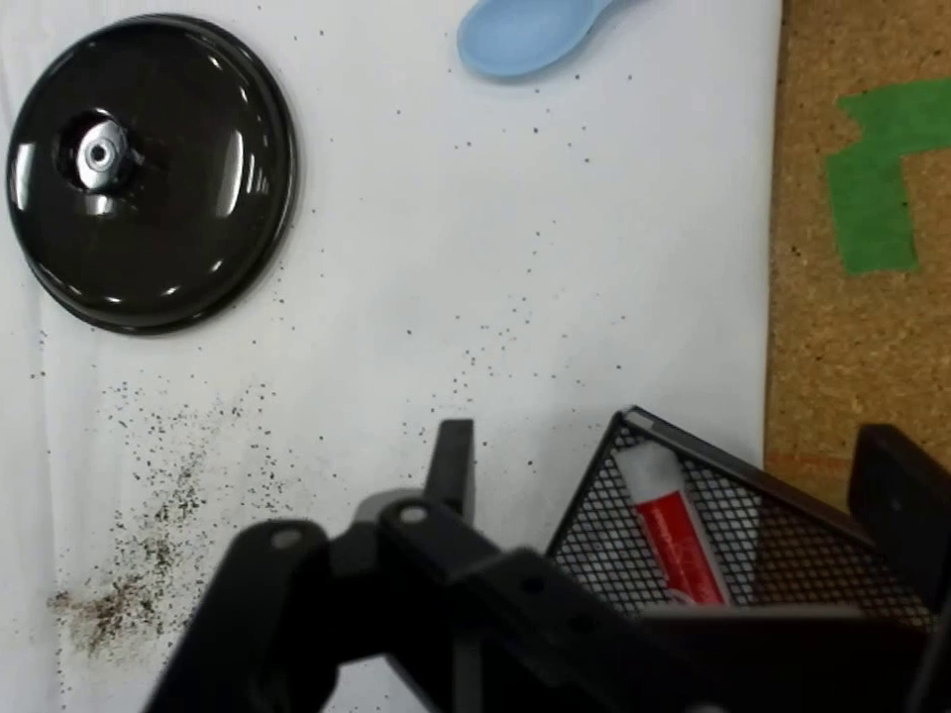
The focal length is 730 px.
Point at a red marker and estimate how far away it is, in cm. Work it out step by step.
Position in the image: (682, 545)
Opposite edges: (647, 536), (697, 516)
Size in the image = √((697 − 647)² + (536 − 516)²) = 54 px
True size ≈ 1.6 cm
Depth = focal length × true size ÷ size in the image = 730 × 1.6 ÷ 54 = 21.6 cm
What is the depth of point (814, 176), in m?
0.24
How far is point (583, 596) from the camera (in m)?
0.09
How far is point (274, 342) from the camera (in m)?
0.27
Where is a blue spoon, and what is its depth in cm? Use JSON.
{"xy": [524, 36], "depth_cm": 25.0}
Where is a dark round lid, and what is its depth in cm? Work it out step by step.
Position in the image: (151, 174)
Opposite edges: (12, 223), (292, 125)
Size in the image = √((292 − 12)² + (223 − 125)²) = 297 px
True size ≈ 11.8 cm
Depth = focal length × true size ÷ size in the image = 730 × 11.8 ÷ 297 = 29.0 cm
